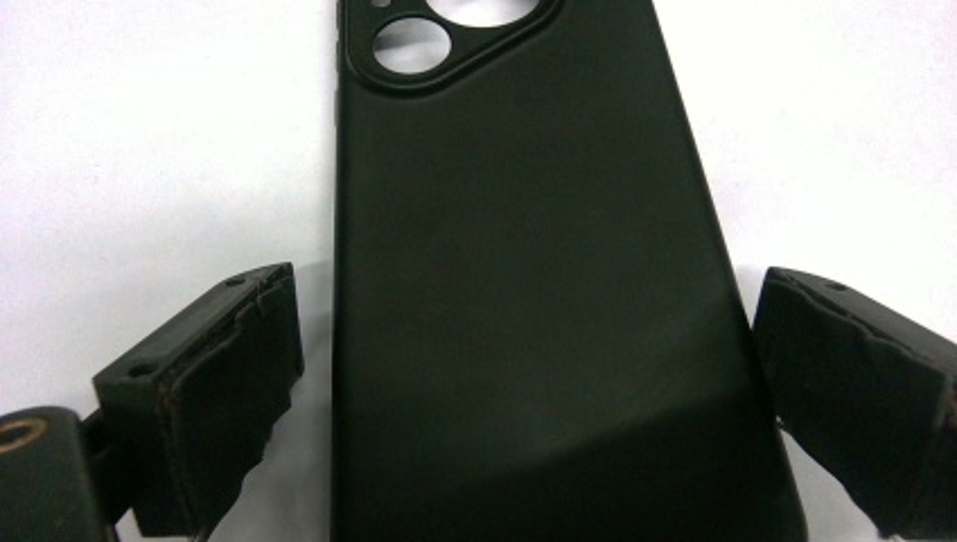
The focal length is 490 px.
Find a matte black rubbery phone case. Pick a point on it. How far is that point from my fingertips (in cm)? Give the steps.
Where the fingertips would meet: pixel (523, 300), depth: about 11.2 cm
Matte black rubbery phone case: pixel (554, 414), depth: about 8.1 cm
Forward = object depth - fingertip depth = 8.1 - 11.2 = -3.1 cm
Right of the fingertips: about 0.2 cm
Down from the fingertips: about 1.7 cm
Total distance = sqrt(forward^2 + right^2 + down^2) = sqrt((-3.1)^2 + 0.2^2 + 1.7^2) = 3.5 cm
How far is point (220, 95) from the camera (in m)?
0.116
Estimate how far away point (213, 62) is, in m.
0.120
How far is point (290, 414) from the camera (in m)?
0.085
